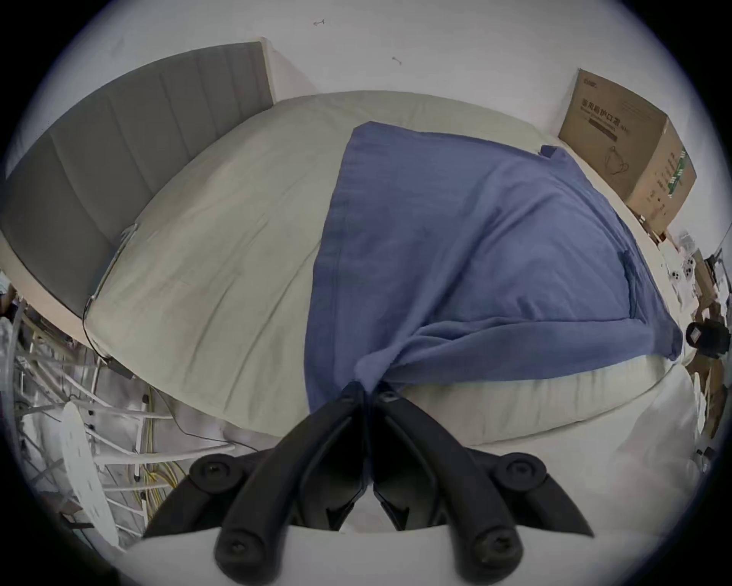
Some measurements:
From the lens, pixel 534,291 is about 0.16m away.
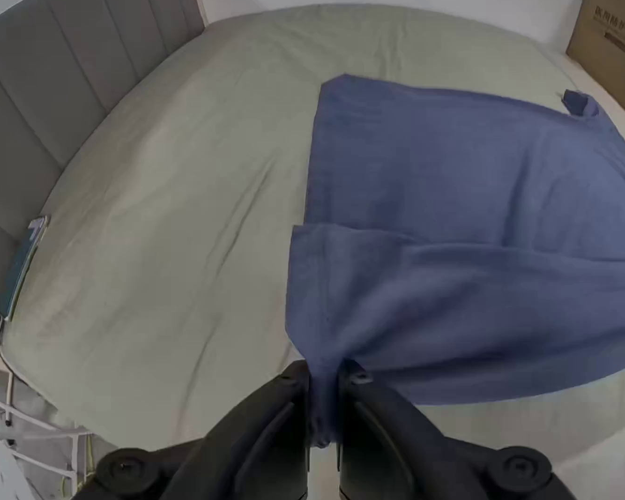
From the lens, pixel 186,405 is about 0.15m away.
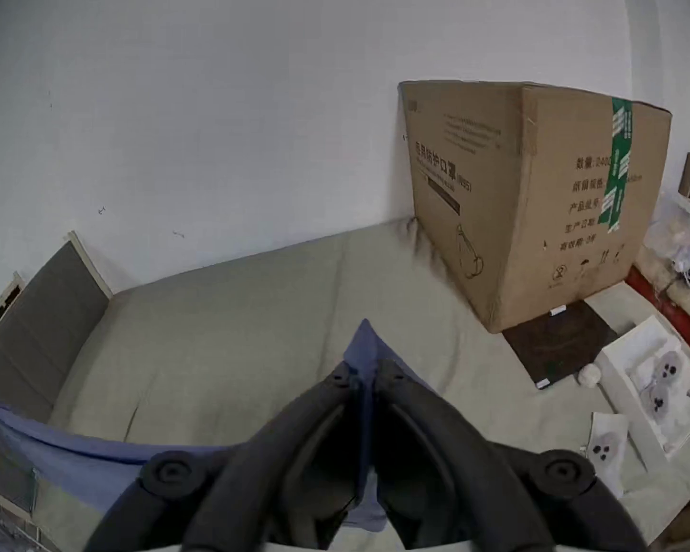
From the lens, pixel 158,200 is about 0.85m away.
